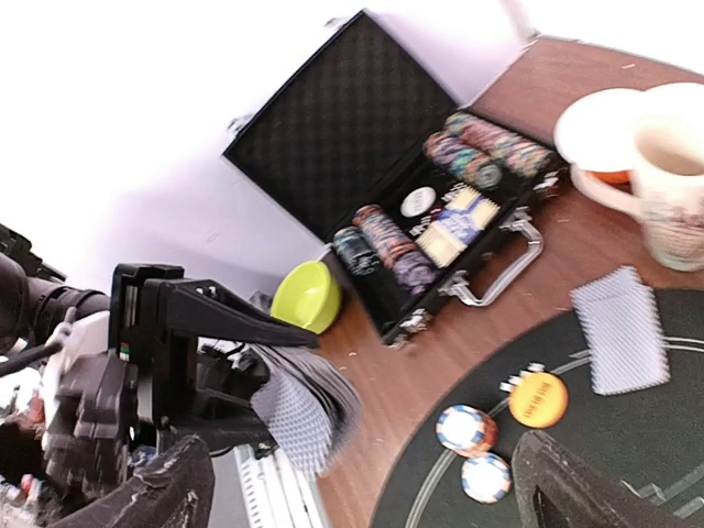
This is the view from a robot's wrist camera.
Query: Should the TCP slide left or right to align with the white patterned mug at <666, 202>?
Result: right
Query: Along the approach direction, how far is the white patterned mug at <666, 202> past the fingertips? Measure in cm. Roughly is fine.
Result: around 13 centimeters
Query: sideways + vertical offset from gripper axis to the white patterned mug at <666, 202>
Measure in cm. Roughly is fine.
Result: 20 centimeters right and 5 centimeters up
